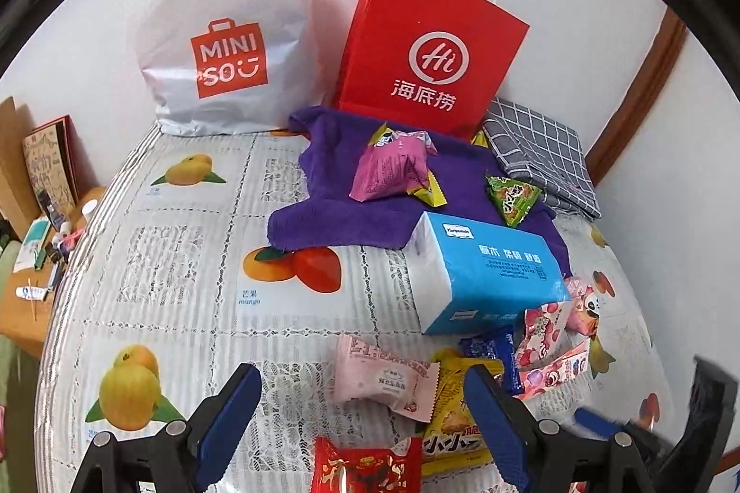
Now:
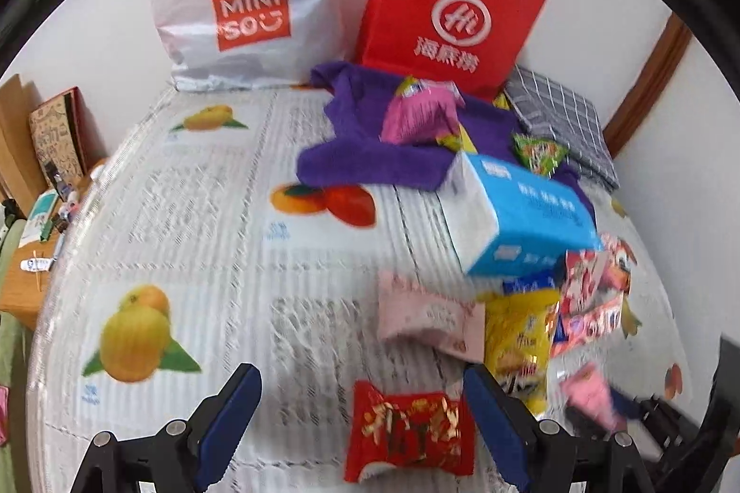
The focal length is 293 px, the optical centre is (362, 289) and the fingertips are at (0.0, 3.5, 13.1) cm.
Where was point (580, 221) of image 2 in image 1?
[544, 274]
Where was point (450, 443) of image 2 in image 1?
[394, 492]
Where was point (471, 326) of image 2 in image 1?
[423, 387]
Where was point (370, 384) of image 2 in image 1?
[328, 440]
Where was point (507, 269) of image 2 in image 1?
[466, 327]
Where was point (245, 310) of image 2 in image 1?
[221, 371]
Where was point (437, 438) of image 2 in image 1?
[383, 488]
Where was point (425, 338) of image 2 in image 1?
[379, 400]
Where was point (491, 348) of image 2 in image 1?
[439, 408]
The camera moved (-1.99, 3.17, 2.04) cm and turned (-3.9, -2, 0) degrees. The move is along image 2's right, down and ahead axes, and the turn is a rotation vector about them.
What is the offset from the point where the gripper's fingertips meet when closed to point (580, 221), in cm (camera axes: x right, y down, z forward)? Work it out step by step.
Same point in image 1: (544, 274)
Lens distortion: too large to triangulate
Estimated depth ≈ 20.4 cm
Right of the camera ≈ 19.6 cm
Down from the camera ≈ -6.1 cm
Offset = (right, down, depth) − fingertips = (19.6, -6.1, 20.4) − (0.0, 3.5, 13.1) = (19.6, -9.6, 7.3) cm
Between the fingers? no
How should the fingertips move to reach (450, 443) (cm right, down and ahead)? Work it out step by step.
Same point in image 1: (394, 492)
Lens distortion: too large to triangulate
Estimated depth ≈ 12.7 cm
Right of the camera ≈ 4.4 cm
Down from the camera ≈ 7.7 cm
Offset = (right, down, depth) − fingertips = (4.4, 7.7, 12.7) − (0.0, 3.5, 13.1) = (4.4, 4.2, -0.4) cm
Between the fingers? no
